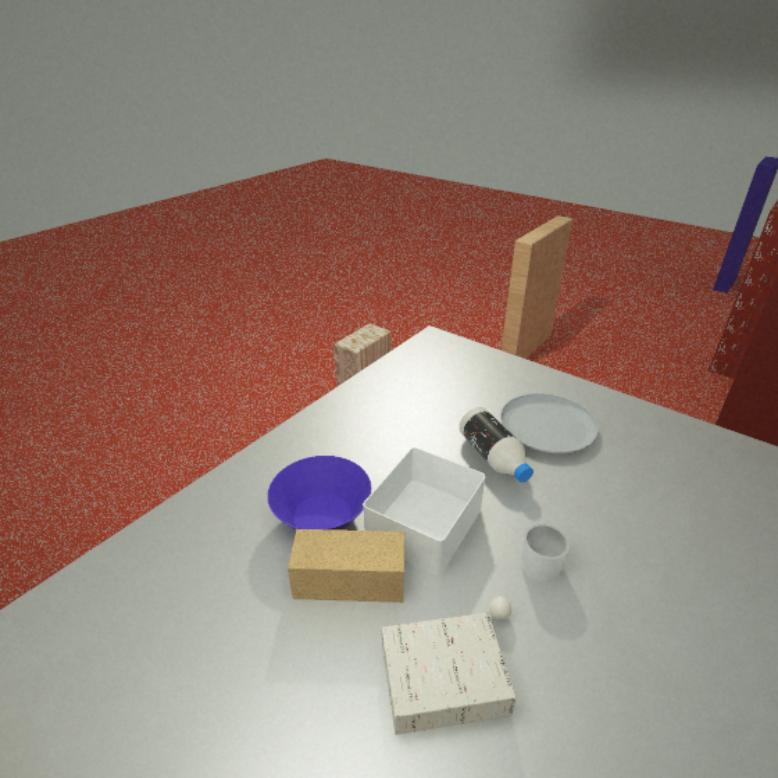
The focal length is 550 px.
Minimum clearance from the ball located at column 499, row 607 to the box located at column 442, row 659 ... 1.7 cm
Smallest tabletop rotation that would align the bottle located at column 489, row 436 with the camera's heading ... 25 deg
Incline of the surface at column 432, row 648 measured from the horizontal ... 0 deg
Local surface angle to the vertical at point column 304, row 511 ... 89 deg
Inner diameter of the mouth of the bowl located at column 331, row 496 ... 15.6 cm
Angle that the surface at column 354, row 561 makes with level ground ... 0 deg
